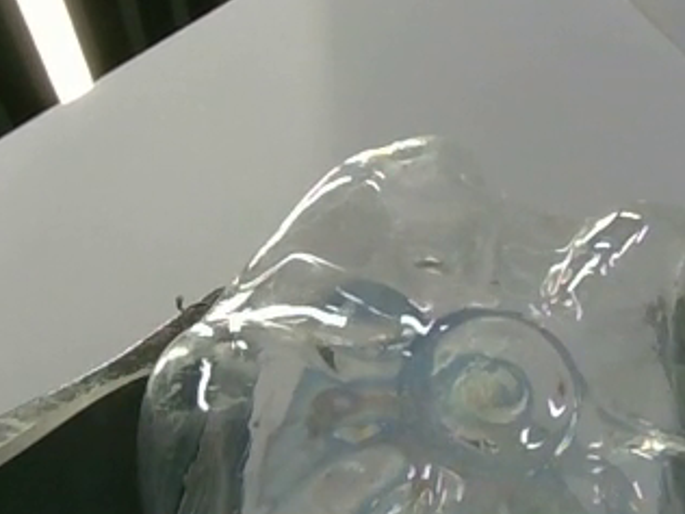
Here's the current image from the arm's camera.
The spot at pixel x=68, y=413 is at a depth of 98 millimetres.
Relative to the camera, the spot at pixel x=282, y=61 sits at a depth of 906 millimetres.
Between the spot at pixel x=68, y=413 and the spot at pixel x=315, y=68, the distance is 830 millimetres.
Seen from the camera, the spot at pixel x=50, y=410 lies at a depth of 99 millimetres.
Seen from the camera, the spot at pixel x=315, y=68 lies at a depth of 905 millimetres.
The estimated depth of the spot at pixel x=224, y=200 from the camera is 857 millimetres.
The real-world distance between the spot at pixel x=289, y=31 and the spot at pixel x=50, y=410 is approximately 851 millimetres.
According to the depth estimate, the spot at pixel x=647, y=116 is 899 millimetres from the camera.
